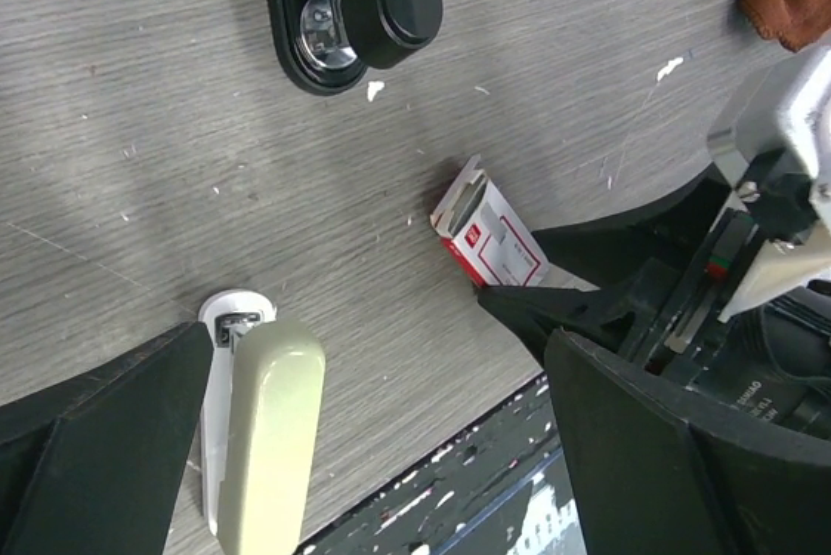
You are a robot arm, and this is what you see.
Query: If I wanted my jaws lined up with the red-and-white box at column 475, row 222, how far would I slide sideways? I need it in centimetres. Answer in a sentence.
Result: In the left-right direction, the red-and-white box at column 475, row 222 is displaced from the claw by 4.6 cm right.
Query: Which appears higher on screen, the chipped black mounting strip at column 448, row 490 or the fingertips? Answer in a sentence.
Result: In the photo, the fingertips appear higher than the chipped black mounting strip at column 448, row 490.
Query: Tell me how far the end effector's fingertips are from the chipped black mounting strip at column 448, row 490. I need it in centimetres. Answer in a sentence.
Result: The gap from the gripper tips to the chipped black mounting strip at column 448, row 490 is around 21.5 cm.
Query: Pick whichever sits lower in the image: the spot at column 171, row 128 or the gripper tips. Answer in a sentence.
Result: In the image, the gripper tips appear lower than the spot at column 171, row 128.
